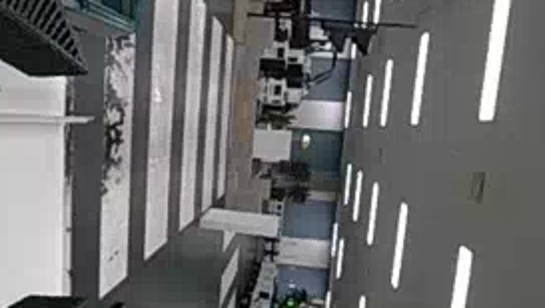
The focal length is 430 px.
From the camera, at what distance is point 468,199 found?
417.9 cm

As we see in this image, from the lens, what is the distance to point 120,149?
2576mm

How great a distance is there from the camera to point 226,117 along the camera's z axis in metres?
6.193

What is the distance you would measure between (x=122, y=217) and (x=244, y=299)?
7.799 metres

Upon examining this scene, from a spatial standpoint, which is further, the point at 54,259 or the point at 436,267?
the point at 436,267

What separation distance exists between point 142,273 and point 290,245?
1164.9cm

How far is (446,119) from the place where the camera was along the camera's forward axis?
5.051 m

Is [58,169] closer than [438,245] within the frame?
Yes

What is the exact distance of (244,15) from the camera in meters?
6.295

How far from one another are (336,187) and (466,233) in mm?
10160

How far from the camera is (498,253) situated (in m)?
3.438

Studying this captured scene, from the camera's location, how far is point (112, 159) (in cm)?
247.7

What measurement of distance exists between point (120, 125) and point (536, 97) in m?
2.838

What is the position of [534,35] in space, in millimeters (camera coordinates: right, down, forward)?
(1889, -856, 3343)

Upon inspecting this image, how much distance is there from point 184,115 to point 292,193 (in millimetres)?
10643

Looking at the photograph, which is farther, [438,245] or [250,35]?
[250,35]

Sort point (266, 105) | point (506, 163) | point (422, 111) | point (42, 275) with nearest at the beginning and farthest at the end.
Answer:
point (42, 275) < point (506, 163) < point (422, 111) < point (266, 105)

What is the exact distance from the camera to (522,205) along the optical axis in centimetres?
318.7

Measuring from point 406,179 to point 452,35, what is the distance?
217.4 centimetres

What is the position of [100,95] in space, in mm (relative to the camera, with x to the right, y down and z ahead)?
(-919, -316, 2278)

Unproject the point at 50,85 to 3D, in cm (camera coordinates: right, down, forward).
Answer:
(-29.6, -9.3, 56.5)

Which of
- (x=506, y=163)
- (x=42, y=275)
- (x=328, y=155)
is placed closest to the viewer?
(x=42, y=275)

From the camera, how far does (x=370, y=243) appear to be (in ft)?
28.104
